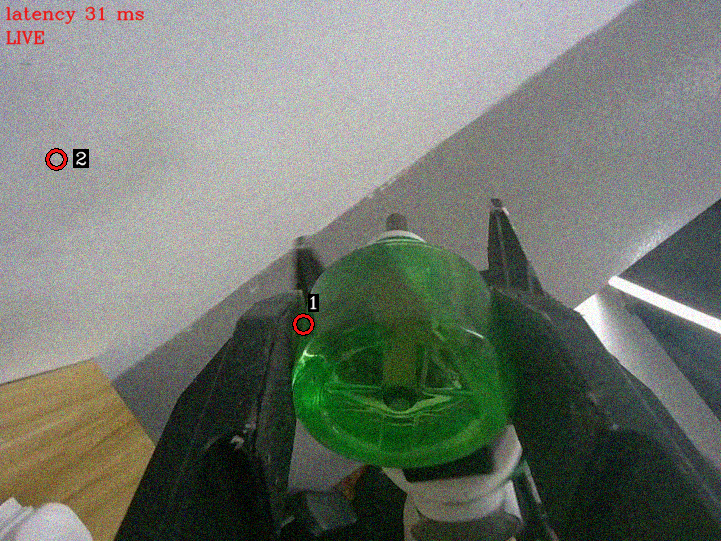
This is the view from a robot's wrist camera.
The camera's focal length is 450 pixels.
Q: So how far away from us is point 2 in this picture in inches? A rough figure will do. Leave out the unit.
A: 9
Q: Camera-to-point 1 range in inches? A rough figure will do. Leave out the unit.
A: 4
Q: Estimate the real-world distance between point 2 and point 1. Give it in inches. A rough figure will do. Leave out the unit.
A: 8
